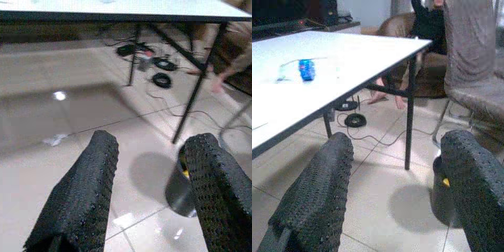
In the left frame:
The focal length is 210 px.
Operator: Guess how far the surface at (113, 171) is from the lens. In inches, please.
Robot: 3.5 in
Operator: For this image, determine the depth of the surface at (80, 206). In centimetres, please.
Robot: 5.9 cm
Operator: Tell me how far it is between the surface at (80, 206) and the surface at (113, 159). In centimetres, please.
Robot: 3.5 cm
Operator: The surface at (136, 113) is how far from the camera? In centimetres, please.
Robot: 134.0 cm
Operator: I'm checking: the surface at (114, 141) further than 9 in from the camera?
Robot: no
